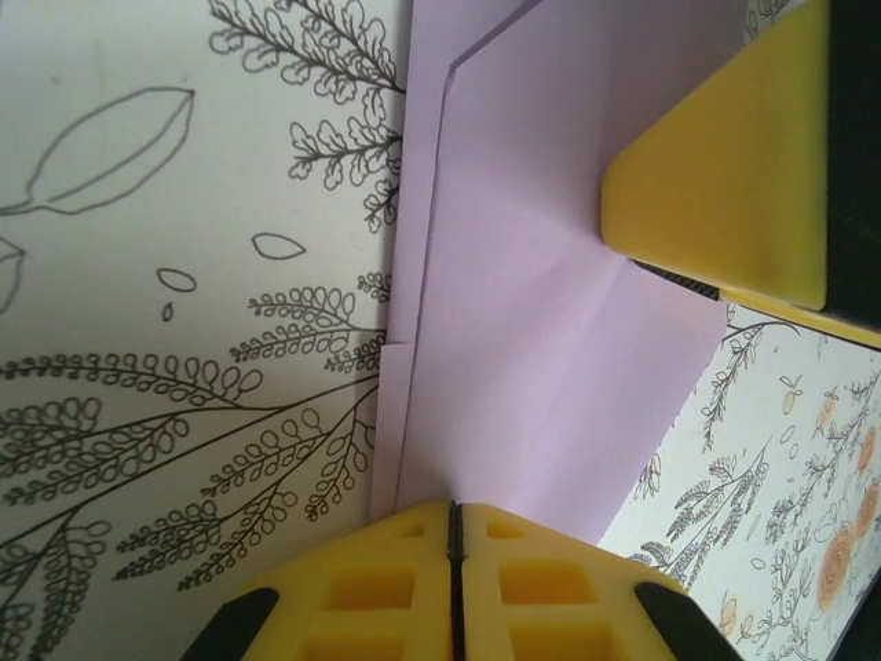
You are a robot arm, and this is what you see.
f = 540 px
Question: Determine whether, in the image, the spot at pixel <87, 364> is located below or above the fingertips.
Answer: Above.

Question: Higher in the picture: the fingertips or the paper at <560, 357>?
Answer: The paper at <560, 357>.

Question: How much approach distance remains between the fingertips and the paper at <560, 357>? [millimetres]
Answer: ~21 mm.

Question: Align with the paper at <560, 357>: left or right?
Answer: Right.

